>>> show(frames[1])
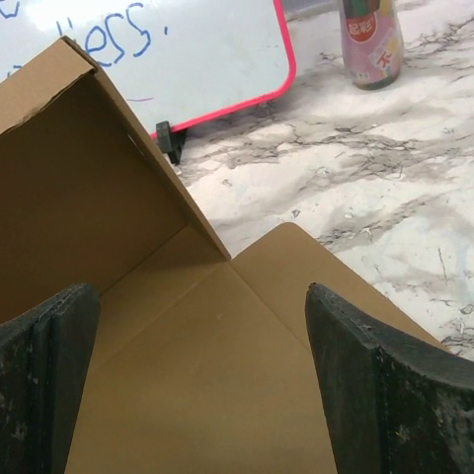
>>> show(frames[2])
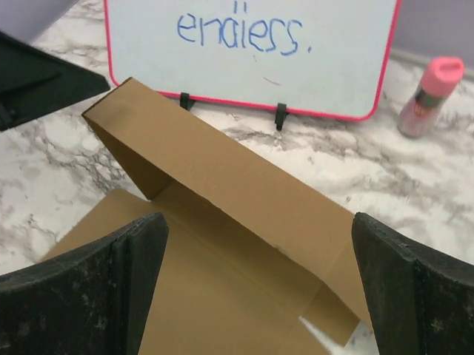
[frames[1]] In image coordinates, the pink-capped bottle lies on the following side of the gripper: right.
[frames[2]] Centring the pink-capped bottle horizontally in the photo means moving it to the left.
